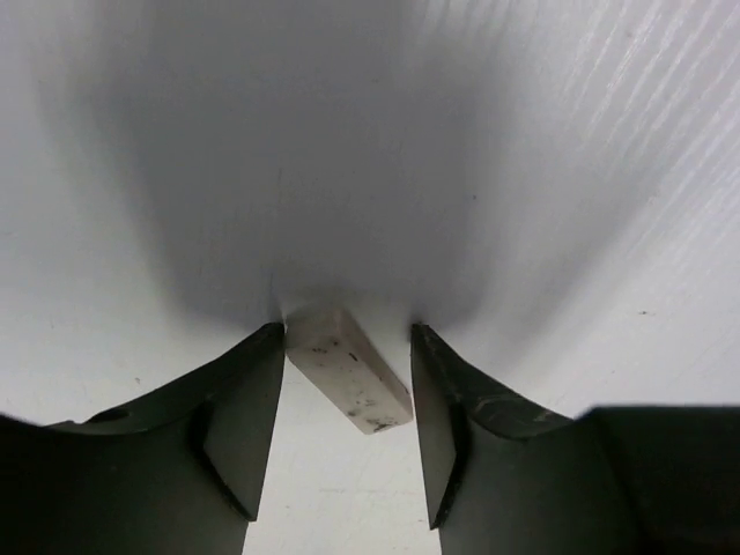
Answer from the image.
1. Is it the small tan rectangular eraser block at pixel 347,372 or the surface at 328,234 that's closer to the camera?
The surface at 328,234.
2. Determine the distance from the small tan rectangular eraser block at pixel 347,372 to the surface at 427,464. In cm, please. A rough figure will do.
5cm.
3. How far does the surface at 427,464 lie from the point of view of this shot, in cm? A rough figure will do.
11cm.
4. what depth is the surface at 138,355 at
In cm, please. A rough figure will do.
16cm.
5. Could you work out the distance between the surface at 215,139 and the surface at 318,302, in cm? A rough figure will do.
6cm.
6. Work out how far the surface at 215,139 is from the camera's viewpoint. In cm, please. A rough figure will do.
11cm.
